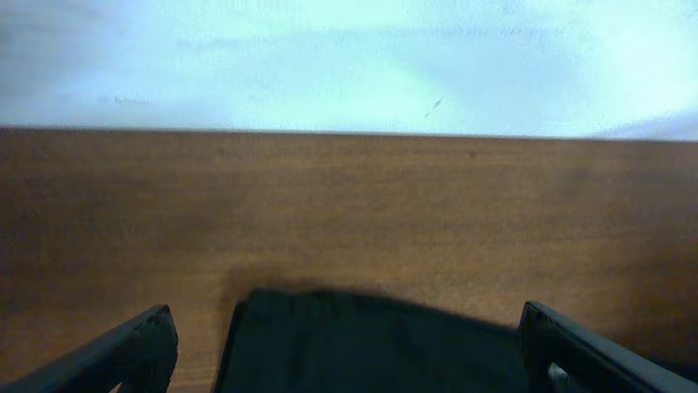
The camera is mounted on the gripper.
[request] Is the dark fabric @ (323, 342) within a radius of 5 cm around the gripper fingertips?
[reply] no
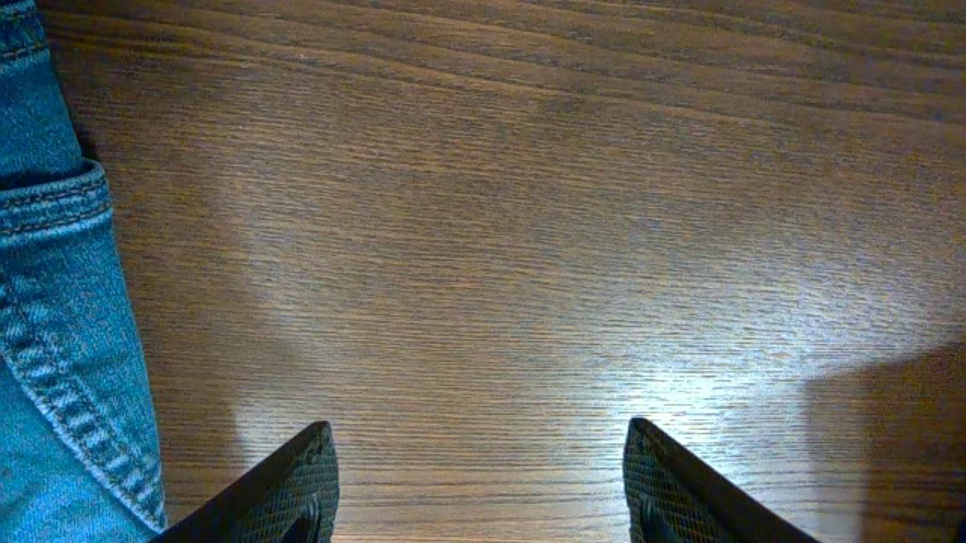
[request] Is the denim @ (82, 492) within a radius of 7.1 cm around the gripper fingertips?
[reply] no
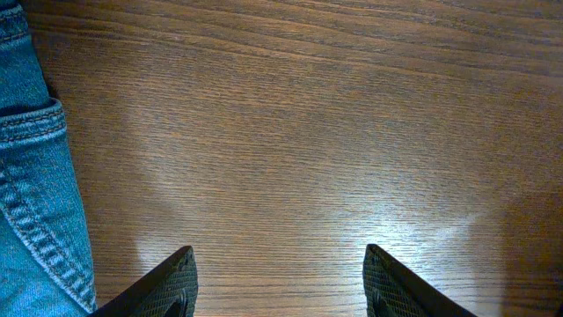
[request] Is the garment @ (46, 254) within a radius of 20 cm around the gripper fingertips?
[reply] yes
